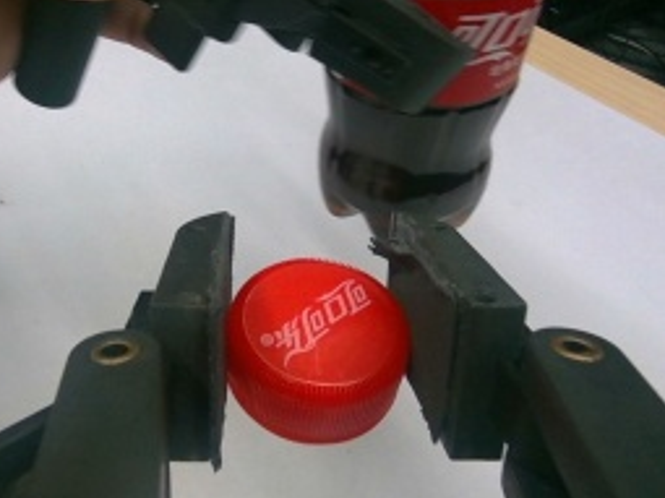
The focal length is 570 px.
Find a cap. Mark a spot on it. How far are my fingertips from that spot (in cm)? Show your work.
Where the fingertips would meet: at (304, 269), depth ≈ 11.2 cm
Cap: at (314, 348), depth ≈ 8.6 cm
Ahead = object depth - fingertip depth = 8.6 - 11.2 = -2.6 cm
Right of the fingertips ≈ -0.1 cm
Down from the fingertips ≈ 1.0 cm
Total distance = √(ahead² + right² + down²) = √((-2.6)² + (-0.1)² + 1.0²) = 2.8 cm
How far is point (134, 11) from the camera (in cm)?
18.2
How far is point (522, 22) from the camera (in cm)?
15.2
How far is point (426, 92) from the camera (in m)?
0.149
